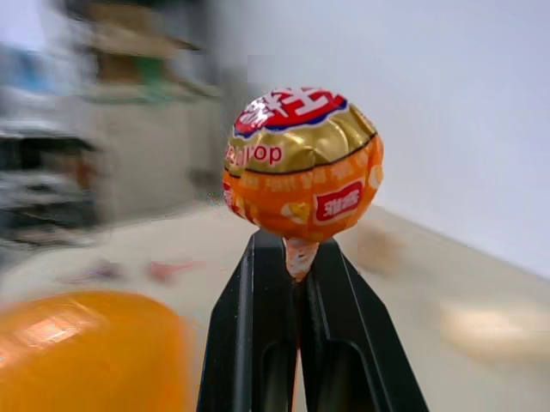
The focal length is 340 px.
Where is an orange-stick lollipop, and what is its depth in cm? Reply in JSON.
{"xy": [304, 154], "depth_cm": 5.7}
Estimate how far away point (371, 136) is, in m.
0.06
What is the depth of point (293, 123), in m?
0.06
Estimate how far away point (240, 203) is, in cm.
6.4
